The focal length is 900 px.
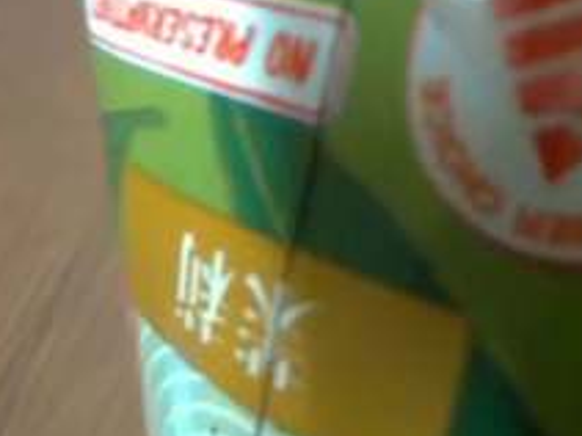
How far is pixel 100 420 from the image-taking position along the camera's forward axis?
0.920 ft

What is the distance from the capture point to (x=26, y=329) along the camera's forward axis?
290mm

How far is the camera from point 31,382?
0.290m

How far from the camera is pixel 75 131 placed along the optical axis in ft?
0.919

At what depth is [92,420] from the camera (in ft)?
0.924

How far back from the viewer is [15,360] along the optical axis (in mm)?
292
